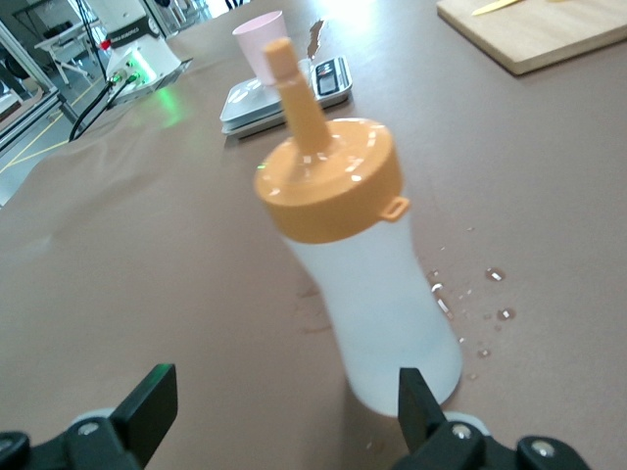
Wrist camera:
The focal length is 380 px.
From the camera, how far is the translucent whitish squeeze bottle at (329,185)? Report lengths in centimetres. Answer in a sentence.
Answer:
From the viewpoint of this photo, the translucent whitish squeeze bottle at (329,185) is 12.0 cm away.
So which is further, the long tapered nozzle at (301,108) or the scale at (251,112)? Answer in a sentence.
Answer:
Between the scale at (251,112) and the long tapered nozzle at (301,108), the one that lies farther from the camera is the scale.
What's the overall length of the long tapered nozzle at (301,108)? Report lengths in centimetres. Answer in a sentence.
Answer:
Judging from the image, the long tapered nozzle at (301,108) is about 3.6 cm long.
